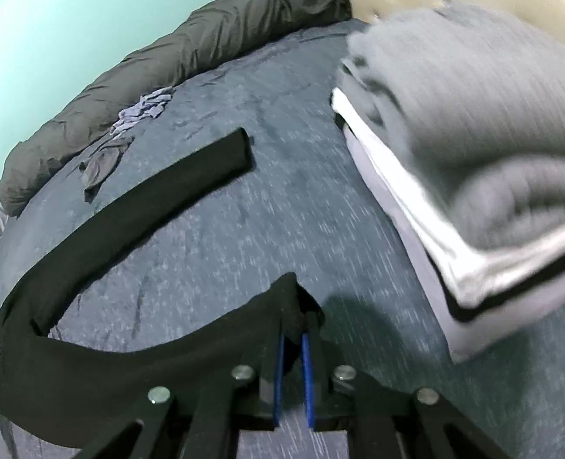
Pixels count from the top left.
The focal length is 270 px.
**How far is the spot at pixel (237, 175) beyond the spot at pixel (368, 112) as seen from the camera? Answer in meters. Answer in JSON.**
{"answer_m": 0.199}

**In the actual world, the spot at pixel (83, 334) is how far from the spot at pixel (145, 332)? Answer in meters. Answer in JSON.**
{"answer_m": 0.172}

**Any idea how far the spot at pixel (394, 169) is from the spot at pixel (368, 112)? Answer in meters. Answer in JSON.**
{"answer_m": 0.059}

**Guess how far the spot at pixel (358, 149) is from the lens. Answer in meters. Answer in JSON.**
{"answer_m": 0.324}

